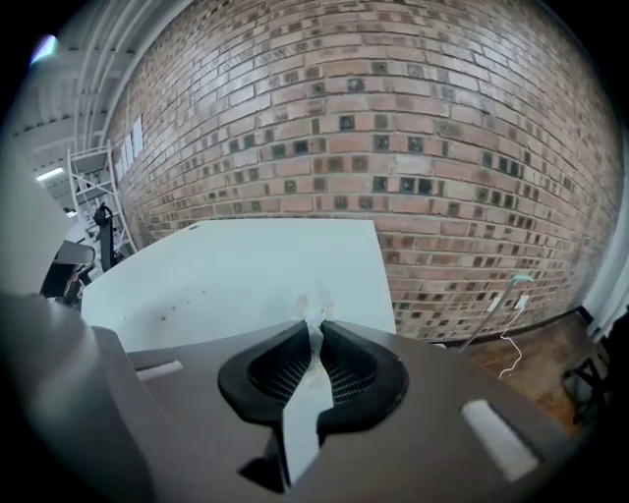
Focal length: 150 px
Comparing how far the tabletop located at [246, 265] and the brick wall located at [393, 118] are from the camera, the farther is the brick wall.
The depth offset of the spot at [345, 203] relative to the spot at [194, 286] is 25.2 cm.
The spot at [285, 336] is at a depth of 8.1 cm.
Looking through the camera, the spot at [327, 111] is about 33.8 cm away.
From the viewpoint of this photo, the spot at [429, 213] is 38.9 cm away.
The camera is separated from the spot at [362, 252] by 26.6 cm.
Along the camera's viewing axis, the spot at [335, 206] is 46.6 cm out.
